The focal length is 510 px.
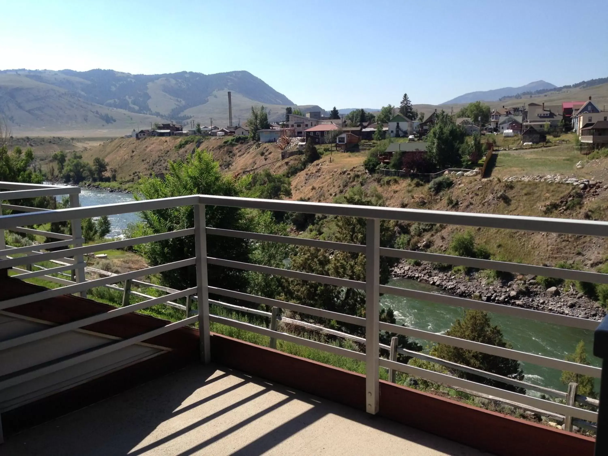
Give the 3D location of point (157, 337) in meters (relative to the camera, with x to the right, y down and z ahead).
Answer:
(-0.89, 0.67, 3.11)

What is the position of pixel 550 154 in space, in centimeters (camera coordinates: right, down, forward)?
(2345, -700, 4856)

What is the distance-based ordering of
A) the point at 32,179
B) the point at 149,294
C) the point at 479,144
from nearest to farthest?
the point at 149,294
the point at 32,179
the point at 479,144

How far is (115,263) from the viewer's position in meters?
17.0

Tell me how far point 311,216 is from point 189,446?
38838 mm

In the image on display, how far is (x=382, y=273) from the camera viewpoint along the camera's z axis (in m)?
24.7

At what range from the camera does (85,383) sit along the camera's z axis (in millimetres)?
2744

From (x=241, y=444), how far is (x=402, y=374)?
3.83 m

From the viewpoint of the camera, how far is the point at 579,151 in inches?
1896

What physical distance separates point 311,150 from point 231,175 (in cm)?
4355

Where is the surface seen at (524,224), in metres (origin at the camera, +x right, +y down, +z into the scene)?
(0.88, -0.01, 2.05)

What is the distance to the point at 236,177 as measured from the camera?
20344mm

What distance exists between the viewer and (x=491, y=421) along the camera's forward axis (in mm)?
2254

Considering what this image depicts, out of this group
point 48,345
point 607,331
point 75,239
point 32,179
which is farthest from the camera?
point 32,179

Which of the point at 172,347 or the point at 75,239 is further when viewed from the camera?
the point at 75,239

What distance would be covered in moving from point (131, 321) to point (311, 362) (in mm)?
1048

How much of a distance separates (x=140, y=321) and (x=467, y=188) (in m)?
41.6

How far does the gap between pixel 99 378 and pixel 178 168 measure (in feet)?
49.6

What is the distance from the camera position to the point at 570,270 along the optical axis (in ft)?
6.57

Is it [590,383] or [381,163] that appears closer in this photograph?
[590,383]

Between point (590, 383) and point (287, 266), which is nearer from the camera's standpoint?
point (590, 383)

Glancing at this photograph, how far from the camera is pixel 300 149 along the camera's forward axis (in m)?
67.4

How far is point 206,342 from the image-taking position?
130 inches
